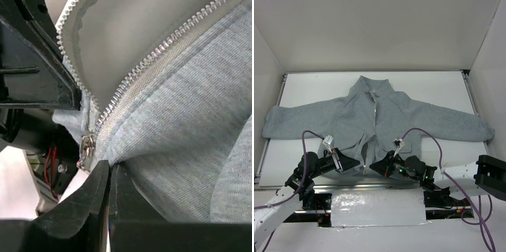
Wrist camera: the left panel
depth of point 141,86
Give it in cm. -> 14.8cm
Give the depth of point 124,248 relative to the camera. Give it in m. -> 0.032m
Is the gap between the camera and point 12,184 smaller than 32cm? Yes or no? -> No
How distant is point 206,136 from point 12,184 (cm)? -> 45.7cm
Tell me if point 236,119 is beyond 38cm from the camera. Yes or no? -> No
